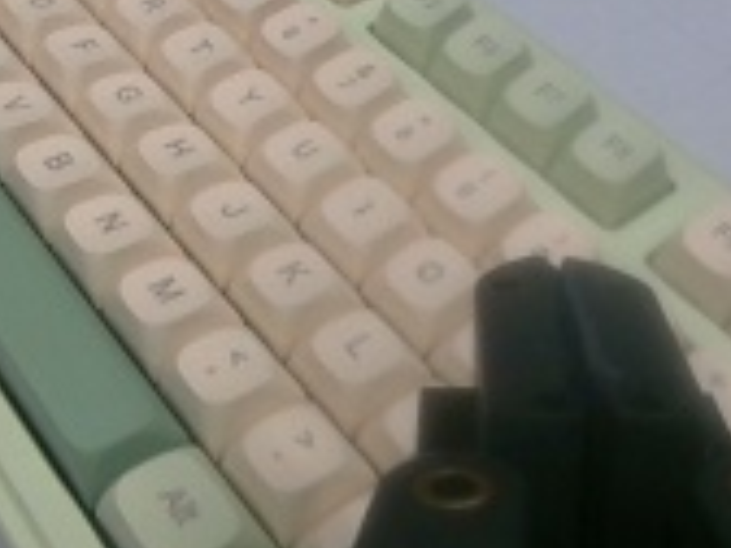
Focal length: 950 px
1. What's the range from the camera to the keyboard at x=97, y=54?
20.2 centimeters
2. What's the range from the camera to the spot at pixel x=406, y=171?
18.1 centimeters
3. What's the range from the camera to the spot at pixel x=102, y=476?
14.5 centimeters
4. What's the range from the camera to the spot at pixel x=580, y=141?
18.1 centimeters
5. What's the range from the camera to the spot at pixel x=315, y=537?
13.6 centimeters
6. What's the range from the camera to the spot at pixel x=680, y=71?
26.0 centimeters
